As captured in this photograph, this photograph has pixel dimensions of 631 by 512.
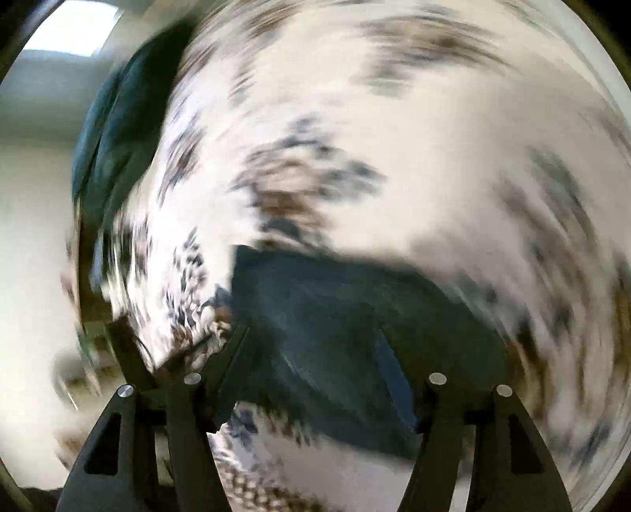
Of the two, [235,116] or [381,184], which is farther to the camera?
[235,116]

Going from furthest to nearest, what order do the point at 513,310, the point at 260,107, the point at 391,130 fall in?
the point at 260,107 → the point at 391,130 → the point at 513,310

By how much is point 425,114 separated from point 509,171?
0.119 m

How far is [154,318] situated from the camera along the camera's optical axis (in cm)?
53.9

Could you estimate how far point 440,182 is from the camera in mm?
226

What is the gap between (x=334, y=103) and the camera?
291mm

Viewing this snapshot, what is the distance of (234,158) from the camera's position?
392 millimetres

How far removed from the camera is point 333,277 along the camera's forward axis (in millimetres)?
291

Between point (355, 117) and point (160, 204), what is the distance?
1.760ft

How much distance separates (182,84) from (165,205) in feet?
1.585

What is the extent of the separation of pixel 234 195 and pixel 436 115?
1.091ft

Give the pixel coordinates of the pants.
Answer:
[335, 308]

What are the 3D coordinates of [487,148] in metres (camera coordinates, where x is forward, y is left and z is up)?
(0.195, -0.187, 0.129)

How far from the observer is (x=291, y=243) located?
32.5cm

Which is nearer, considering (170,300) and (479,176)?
(479,176)

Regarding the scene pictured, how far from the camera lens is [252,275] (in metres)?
0.356

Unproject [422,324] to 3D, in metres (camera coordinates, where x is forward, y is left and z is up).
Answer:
(0.233, -0.110, -0.061)

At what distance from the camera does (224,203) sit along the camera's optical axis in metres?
0.399
